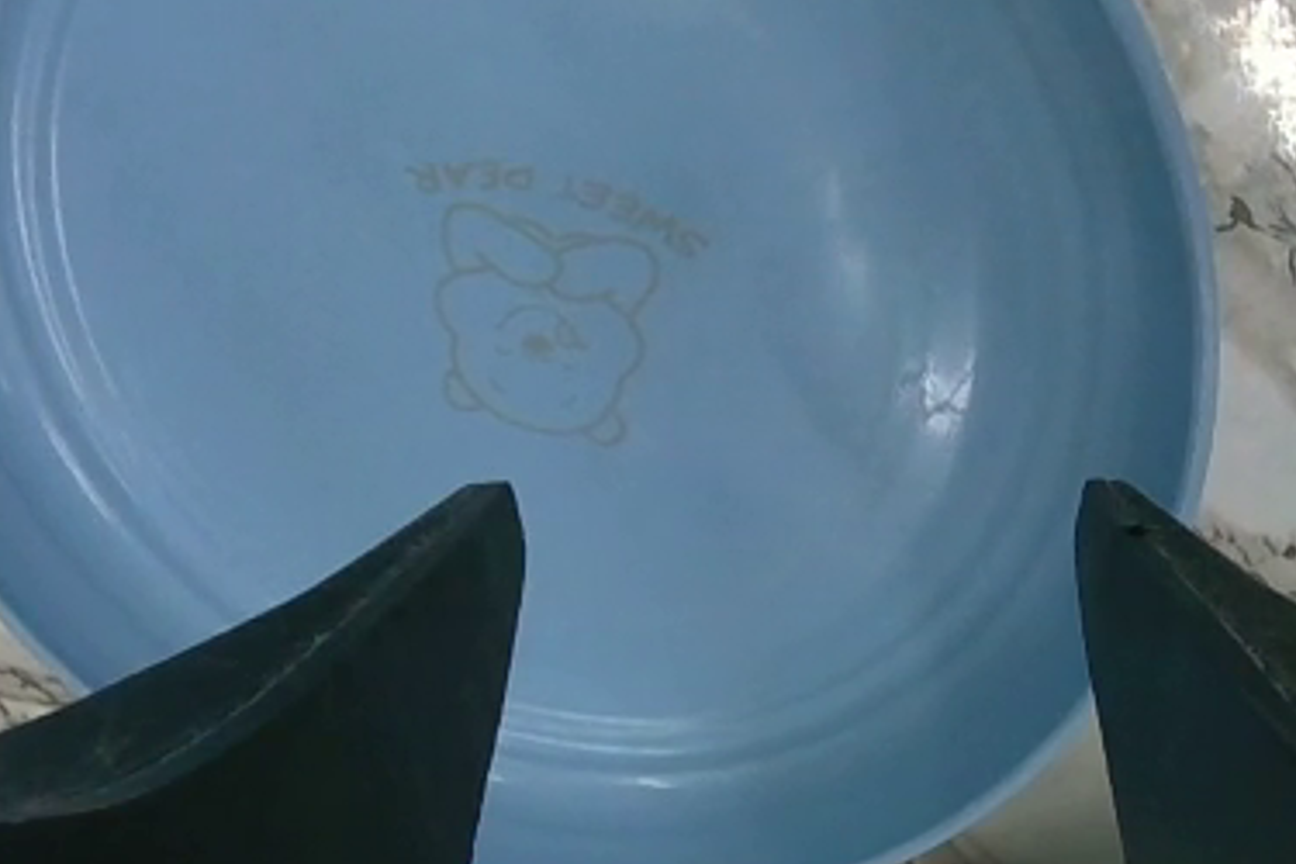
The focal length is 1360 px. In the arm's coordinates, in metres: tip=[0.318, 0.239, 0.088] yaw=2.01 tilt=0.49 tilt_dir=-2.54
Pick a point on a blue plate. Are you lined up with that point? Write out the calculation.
Blue plate: pixel (430, 19)
Going straight down, the gripper lands at: (838, 325)
Gap right in the picture ≈ -0.057 m
Gap up in the picture ≈ 0.045 m
Picture right, in the arm's axes = (cos(yaw), sin(yaw)) = (cos(2.01), sin(2.01)) = (-0.425, 0.905)
Picture up, in the arm's axes = (-sin(yaw), cos(yaw)) = (-0.905, -0.425)
Move = gap right × picture right + gap up × picture up = -0.057 × (-0.425, 0.905) + 0.045 × (-0.905, -0.425) = (-0.016, -0.071) m
New position = tip + move = (0.318, 0.239) + (-0.016, -0.071) = (0.302, 0.168) m
Length of the move = √((-0.016)² + (-0.071)²) = 0.073 m
Lined up (within 0.02 m)? 0.073 ≥ 0.02, so no
